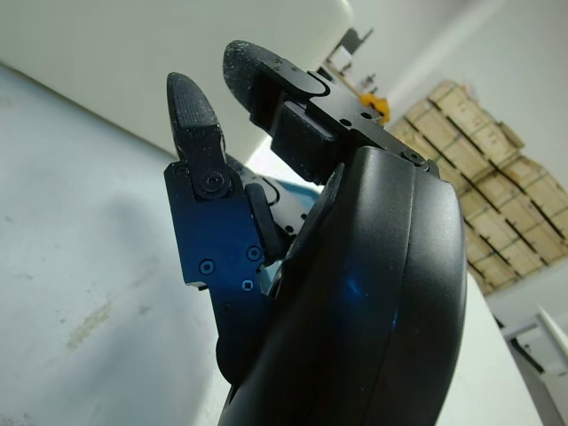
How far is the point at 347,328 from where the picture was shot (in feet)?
0.166

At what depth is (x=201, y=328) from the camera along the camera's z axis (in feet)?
0.529

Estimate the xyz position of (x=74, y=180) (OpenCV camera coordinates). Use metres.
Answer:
(-0.129, -0.018, 0.171)

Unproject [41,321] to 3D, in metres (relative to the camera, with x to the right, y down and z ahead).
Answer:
(-0.105, 0.051, 0.117)

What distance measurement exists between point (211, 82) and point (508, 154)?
3.867 metres

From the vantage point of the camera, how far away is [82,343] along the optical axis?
4.81 inches

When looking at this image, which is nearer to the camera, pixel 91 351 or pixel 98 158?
pixel 91 351

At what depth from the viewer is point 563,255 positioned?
2.937 meters

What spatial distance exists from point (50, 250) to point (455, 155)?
387.3cm

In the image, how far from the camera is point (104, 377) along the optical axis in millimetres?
119

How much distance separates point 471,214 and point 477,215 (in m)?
0.061

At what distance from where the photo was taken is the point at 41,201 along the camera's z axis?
0.150 m

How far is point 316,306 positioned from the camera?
5.4 cm

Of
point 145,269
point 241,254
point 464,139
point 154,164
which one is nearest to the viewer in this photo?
point 241,254

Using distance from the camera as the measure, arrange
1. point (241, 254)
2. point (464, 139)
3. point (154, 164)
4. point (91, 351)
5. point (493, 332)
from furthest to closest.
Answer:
1. point (464, 139)
2. point (493, 332)
3. point (154, 164)
4. point (91, 351)
5. point (241, 254)

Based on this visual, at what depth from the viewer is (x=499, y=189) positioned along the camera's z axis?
299.8cm

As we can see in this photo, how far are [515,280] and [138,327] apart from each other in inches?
174.11

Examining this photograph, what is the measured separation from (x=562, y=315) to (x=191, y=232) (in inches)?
190.27

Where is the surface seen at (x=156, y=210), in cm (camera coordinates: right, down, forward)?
(-8.6, 0.2, 19.6)

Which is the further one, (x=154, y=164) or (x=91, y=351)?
(x=154, y=164)

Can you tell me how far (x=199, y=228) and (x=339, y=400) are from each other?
5.2 cm

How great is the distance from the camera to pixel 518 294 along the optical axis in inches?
129.40

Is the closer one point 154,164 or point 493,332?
point 154,164
